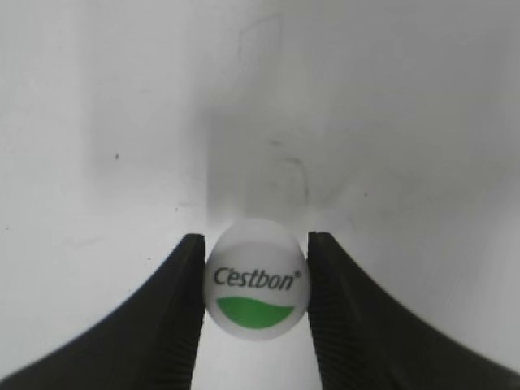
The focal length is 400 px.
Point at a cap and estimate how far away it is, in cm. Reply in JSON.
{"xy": [257, 289], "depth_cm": 11.0}
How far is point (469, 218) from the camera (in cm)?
12.7
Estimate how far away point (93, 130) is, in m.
0.124
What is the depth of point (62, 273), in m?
0.143
